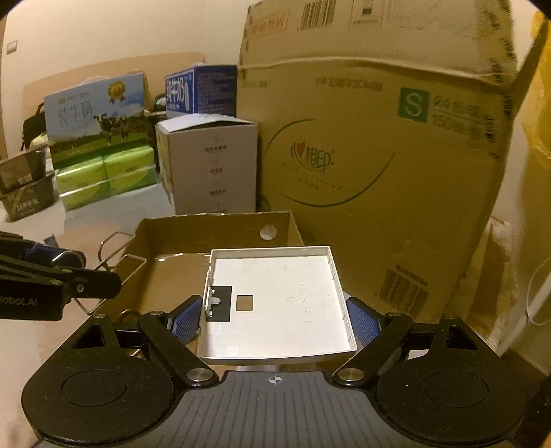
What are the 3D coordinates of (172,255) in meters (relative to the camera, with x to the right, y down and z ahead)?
(-0.152, 0.025, 0.361)

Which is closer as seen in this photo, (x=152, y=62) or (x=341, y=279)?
(x=341, y=279)

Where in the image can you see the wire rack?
[135, 270]

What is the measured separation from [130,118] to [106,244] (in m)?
0.353

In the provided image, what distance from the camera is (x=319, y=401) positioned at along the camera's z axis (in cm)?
4.8

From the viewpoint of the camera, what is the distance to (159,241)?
34.8 cm

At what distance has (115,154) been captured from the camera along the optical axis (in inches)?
20.84

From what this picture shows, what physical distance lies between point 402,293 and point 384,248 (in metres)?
0.055

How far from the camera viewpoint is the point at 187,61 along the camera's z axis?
1442 millimetres

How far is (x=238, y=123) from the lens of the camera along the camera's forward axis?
13.20 inches

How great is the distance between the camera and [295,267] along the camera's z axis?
0.160 meters

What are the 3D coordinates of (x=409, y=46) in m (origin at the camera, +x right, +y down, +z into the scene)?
(0.117, -0.167, 0.153)

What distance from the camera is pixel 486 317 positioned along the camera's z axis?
263 mm

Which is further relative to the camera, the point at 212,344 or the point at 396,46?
the point at 396,46

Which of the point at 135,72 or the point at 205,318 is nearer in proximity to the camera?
the point at 205,318

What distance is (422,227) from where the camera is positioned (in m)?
0.211

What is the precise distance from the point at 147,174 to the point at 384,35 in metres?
0.587

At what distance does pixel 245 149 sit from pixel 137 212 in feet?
0.911

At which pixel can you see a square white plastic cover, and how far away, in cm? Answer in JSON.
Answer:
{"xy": [279, 300], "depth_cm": 14.1}
